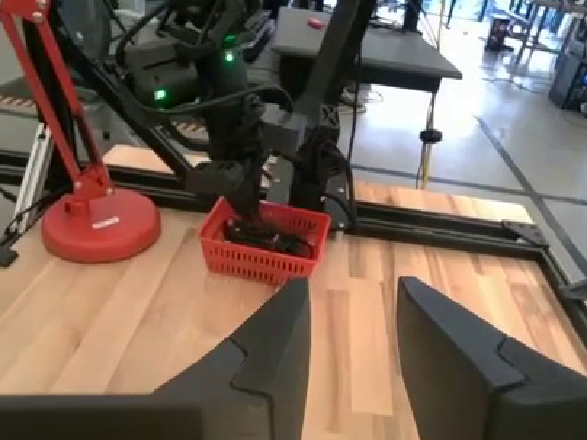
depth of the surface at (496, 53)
The depth is 5380 mm.
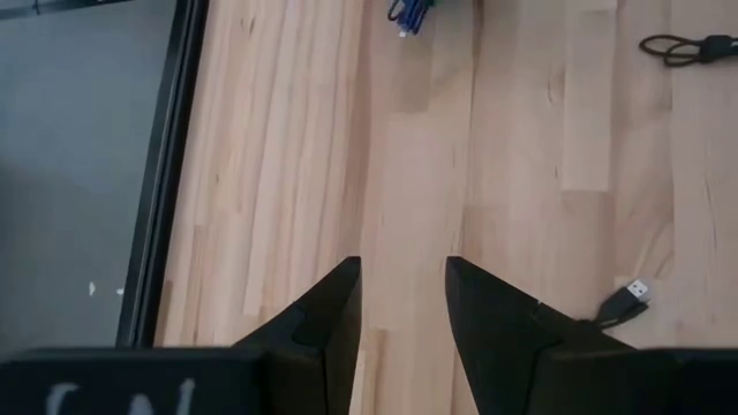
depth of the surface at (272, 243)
The depth is 450 mm.
